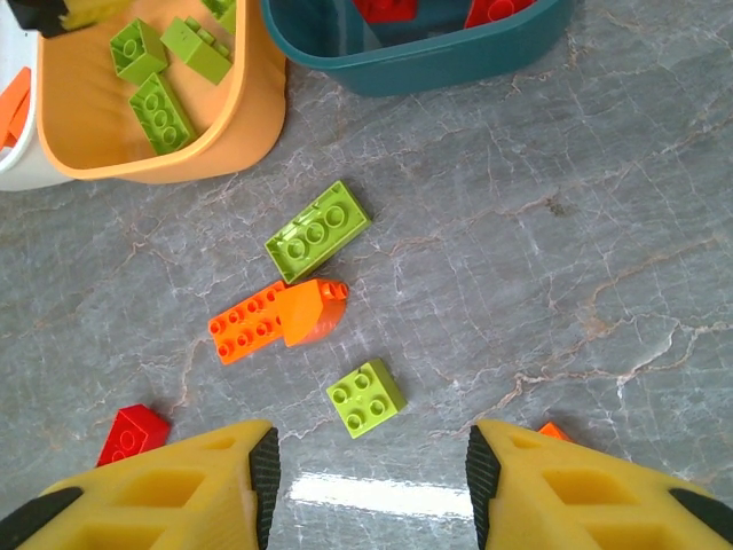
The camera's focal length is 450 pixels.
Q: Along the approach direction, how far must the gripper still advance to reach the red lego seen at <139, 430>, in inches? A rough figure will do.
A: 6 inches
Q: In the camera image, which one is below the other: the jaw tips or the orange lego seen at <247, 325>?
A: the jaw tips
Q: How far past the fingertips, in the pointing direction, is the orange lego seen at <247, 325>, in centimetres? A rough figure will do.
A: 18 centimetres
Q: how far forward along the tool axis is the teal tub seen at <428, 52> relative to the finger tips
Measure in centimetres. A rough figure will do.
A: 15 centimetres
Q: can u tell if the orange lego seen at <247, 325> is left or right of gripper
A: left
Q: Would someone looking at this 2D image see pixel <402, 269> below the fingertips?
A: no
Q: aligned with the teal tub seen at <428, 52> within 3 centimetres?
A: no
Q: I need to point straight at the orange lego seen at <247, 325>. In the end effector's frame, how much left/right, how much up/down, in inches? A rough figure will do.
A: left: 3 inches, then down: 3 inches
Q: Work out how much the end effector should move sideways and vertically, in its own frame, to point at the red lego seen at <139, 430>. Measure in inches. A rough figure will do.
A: left: 6 inches, then down: 6 inches
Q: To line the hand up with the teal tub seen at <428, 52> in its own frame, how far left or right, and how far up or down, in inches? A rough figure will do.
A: right: 1 inch, then up: 3 inches
